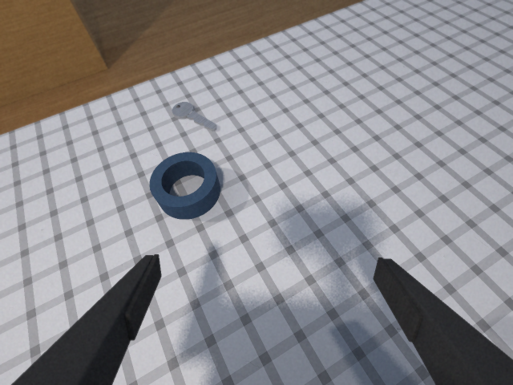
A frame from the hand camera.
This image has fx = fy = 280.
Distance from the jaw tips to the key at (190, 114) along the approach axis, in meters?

About 0.179m.

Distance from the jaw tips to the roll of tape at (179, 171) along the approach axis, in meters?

About 0.117m.

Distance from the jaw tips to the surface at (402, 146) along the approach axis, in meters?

About 0.133m.

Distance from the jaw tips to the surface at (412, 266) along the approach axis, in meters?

About 0.049m.

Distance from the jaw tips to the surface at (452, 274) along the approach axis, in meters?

About 0.043m.

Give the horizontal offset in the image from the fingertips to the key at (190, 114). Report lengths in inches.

Roughly 2.5in left for the key at (190, 114).

